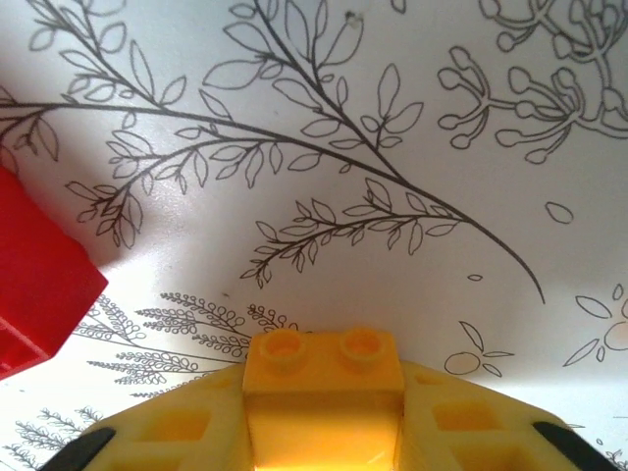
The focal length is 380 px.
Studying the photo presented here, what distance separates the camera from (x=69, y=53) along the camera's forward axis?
0.06 m

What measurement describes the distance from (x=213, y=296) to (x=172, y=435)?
0.087ft

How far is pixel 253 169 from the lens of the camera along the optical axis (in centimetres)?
6.7

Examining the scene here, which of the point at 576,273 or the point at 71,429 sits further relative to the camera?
the point at 71,429

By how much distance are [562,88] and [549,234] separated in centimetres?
2.7

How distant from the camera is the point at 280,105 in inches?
2.41

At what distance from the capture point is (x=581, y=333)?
3.42 inches

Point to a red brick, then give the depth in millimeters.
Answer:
(39, 285), 59 millimeters

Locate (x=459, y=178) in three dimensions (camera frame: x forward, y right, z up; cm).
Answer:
(6.8, 2.5, 1.0)

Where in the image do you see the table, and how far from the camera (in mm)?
(412, 137), 64 mm

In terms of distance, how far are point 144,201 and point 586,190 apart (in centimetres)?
8.0

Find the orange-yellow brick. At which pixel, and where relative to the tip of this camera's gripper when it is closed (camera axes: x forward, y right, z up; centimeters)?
[322,378], offset (-1.8, 0.0, 0.7)

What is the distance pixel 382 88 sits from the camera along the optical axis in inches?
2.37

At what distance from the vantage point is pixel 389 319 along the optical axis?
8.4 cm

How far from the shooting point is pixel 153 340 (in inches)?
3.41

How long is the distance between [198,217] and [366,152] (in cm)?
3.3

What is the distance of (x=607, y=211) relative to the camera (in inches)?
2.81

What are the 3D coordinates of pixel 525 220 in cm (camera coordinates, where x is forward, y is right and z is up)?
(7.2, 3.9, 0.3)

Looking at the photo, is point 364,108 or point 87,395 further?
point 87,395
